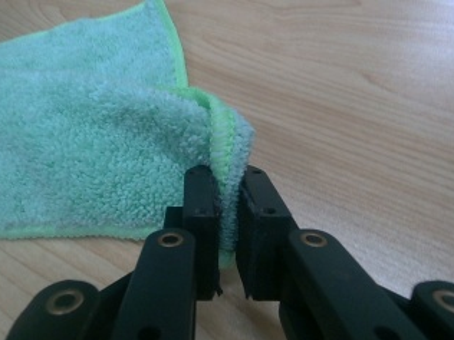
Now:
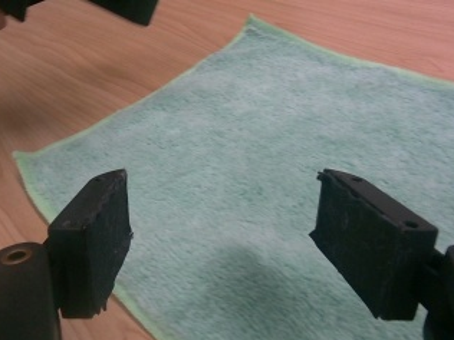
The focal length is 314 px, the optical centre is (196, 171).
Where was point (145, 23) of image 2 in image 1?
moved
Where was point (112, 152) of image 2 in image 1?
out of view
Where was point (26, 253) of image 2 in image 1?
on the gripper
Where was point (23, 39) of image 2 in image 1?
out of view
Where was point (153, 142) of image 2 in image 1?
out of view
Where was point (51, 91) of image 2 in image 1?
out of view
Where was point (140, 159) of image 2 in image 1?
out of view
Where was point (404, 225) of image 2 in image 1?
on the gripper
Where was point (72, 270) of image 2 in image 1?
on the gripper
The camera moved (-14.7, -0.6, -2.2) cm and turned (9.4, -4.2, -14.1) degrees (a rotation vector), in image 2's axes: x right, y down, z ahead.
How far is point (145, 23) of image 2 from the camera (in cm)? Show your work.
Same point in image 1: it moved, so can't triangulate
Depth ≈ 18.1 cm
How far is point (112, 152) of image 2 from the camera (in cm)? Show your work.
Same point in image 1: out of view, so can't triangulate
Depth ≈ 21.7 cm
